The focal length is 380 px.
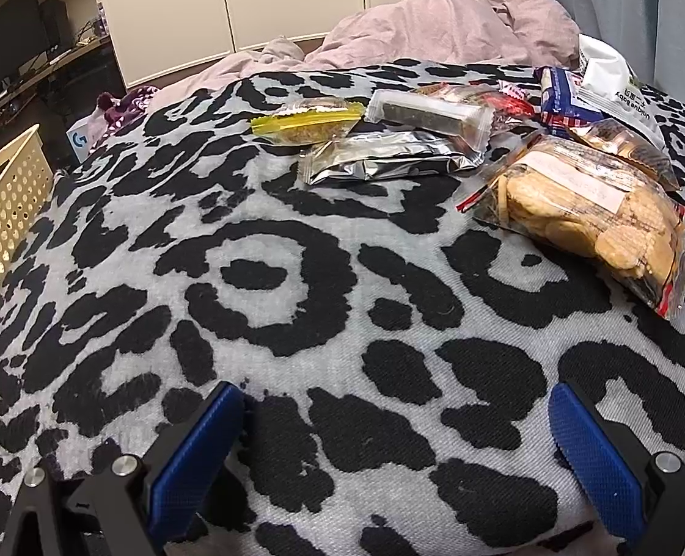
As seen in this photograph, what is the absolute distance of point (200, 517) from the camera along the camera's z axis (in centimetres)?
9.4

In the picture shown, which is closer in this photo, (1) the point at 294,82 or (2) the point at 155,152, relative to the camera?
(2) the point at 155,152

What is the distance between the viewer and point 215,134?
0.826 feet

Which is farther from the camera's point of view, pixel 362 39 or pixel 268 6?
pixel 268 6

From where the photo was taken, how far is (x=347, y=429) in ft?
0.367

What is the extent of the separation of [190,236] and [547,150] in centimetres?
17.9

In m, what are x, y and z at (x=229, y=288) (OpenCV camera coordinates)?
(-0.048, 0.004, 0.155)

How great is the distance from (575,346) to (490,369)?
0.035 m

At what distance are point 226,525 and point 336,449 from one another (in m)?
0.044

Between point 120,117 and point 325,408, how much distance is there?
136.5 cm

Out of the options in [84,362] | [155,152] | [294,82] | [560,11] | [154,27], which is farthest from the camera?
[154,27]

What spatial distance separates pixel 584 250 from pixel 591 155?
51 millimetres

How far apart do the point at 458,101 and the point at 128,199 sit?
218mm

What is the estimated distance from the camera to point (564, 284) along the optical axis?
13.5 cm

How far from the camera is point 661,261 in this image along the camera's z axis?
0.106m

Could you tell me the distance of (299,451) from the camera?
10.8 cm

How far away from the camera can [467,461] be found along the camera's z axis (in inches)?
3.92

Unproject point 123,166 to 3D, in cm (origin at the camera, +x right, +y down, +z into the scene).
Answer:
(-17.3, -8.5, 24.8)

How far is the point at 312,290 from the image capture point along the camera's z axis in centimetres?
14.9

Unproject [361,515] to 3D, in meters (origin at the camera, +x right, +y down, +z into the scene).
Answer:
(0.003, 0.068, 0.092)

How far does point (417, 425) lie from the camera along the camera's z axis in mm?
110

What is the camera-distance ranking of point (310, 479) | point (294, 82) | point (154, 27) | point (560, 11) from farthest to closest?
point (154, 27) > point (560, 11) > point (294, 82) > point (310, 479)

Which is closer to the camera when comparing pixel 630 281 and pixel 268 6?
pixel 630 281
